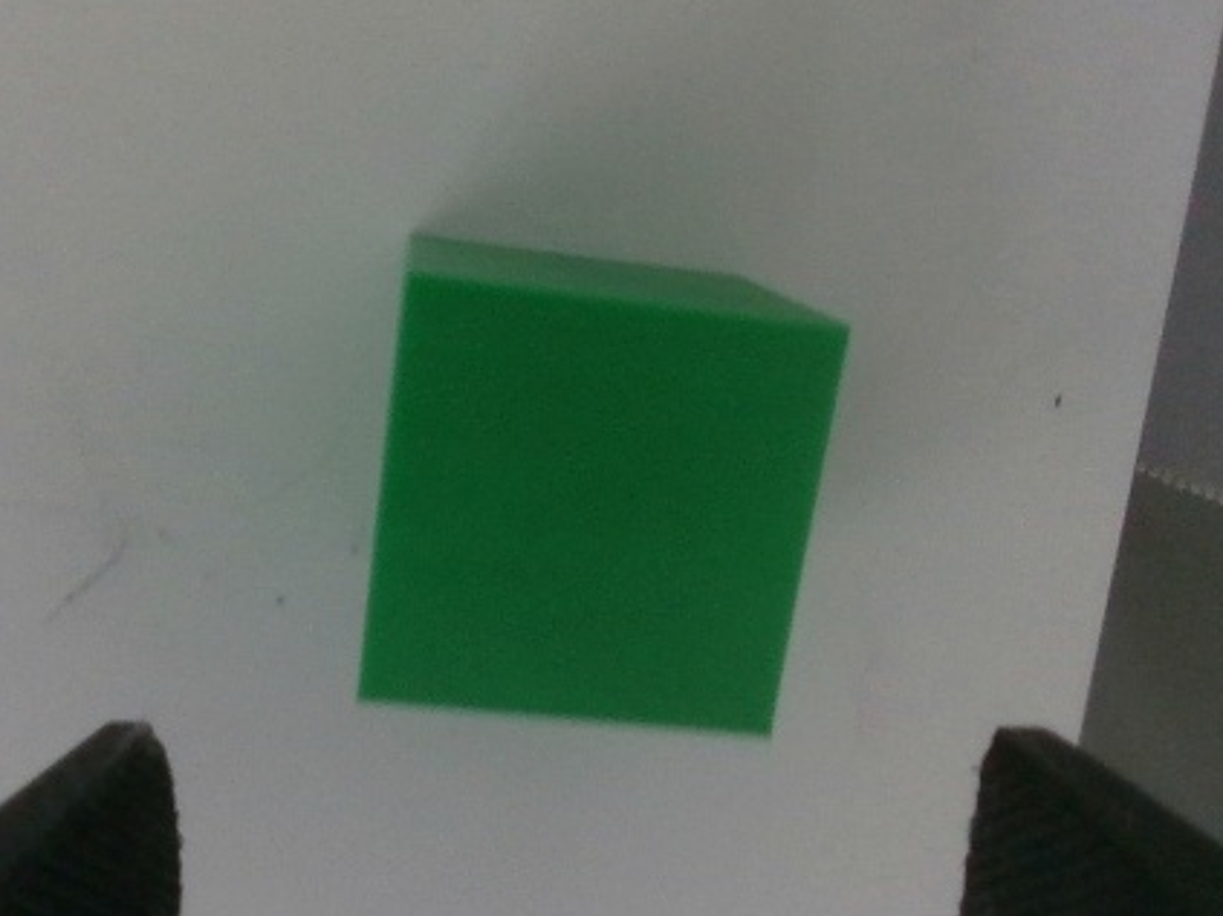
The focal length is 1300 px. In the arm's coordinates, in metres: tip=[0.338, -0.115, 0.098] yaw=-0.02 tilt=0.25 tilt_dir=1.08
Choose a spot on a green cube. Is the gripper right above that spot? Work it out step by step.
Green cube: pixel (611, 388)
Where the gripper would land: (524, 722)
Offset right in the image ≈ 0.008 m
Offset up in the image ≈ 0.039 m
Image right, in the arm's axes = (cos(yaw), sin(yaw)) = (cos(-0.02), sin(-0.02)) = (1.000, -0.020)
Image up, in the arm's axes = (-sin(yaw), cos(yaw)) = (0.020, 1.000)
Move = offset right × image right + offset up × image up = 0.008 × (1.000, -0.020) + 0.039 × (0.020, 1.000) = (0.009, 0.039) m
New position = tip + move = (0.338, -0.115) + (0.009, 0.039) = (0.347, -0.076) m
Distance to move = √(0.009² + 0.039²) = 0.040 m
Lined up (within 0.02 m)? 0.040 ≥ 0.02, so no
